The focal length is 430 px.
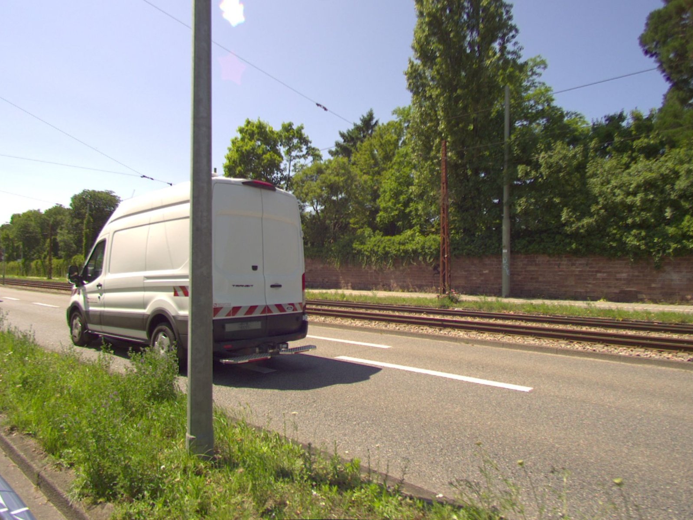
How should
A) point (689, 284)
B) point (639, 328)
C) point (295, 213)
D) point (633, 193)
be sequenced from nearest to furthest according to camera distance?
1. point (295, 213)
2. point (639, 328)
3. point (689, 284)
4. point (633, 193)

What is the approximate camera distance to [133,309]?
6554mm

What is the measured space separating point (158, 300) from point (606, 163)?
20.1 metres

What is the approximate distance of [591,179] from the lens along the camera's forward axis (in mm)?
19821

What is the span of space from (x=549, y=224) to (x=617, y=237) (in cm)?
277

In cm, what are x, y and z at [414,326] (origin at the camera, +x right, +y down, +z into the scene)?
(172, 165, 1110)

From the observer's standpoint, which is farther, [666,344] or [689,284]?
[689,284]

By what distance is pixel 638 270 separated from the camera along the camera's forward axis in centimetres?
1873

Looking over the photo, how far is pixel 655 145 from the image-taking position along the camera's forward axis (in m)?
20.5

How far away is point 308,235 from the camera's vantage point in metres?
5.80

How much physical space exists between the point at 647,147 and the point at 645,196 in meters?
4.02

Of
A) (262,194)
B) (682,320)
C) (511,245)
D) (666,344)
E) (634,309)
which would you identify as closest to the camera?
(262,194)

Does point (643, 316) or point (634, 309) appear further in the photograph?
point (634, 309)

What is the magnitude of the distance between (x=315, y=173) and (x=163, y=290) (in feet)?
83.3

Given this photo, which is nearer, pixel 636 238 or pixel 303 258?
pixel 303 258

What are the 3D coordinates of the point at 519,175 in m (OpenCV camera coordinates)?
(8.11, -3.87, 20.75)

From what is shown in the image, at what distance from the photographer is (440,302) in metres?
18.1

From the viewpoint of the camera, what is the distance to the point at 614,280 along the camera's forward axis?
19.3m

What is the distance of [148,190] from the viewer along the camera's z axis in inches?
263

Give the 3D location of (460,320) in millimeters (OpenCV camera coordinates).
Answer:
(3211, 1682, 12447)

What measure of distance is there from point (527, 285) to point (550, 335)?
12823 millimetres

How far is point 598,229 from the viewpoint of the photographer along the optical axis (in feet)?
63.7

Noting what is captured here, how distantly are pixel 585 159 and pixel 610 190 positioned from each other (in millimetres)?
2049
